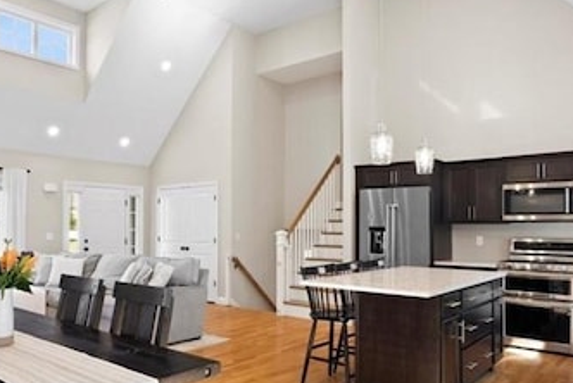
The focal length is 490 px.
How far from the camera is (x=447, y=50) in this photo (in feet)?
23.3

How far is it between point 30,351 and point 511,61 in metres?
6.45

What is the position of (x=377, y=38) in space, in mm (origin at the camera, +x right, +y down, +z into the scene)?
(1273, -2211, 7682)

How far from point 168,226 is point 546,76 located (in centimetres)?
639

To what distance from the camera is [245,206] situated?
843cm

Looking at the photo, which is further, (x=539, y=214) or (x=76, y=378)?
(x=539, y=214)

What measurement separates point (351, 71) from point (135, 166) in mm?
4629

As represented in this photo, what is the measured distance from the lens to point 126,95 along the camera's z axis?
8.15m

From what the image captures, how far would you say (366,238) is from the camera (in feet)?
21.9

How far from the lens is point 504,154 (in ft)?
21.4

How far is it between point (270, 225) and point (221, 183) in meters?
1.23

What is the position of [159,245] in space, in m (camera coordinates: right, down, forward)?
(-2.53, 1.08, 9.31)

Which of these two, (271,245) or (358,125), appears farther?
(271,245)

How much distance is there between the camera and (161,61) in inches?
316

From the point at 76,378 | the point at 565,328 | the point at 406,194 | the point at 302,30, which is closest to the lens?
the point at 76,378

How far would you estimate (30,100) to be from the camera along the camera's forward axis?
7122 mm

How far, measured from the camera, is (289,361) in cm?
476

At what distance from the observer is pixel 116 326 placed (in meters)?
2.45

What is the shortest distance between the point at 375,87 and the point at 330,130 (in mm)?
1486

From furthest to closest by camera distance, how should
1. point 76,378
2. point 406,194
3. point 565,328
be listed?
point 406,194, point 565,328, point 76,378

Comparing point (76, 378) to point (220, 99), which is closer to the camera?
point (76, 378)

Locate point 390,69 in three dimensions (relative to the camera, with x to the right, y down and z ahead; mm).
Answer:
(1459, -1732, 7567)

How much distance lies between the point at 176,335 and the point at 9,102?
4.48 meters
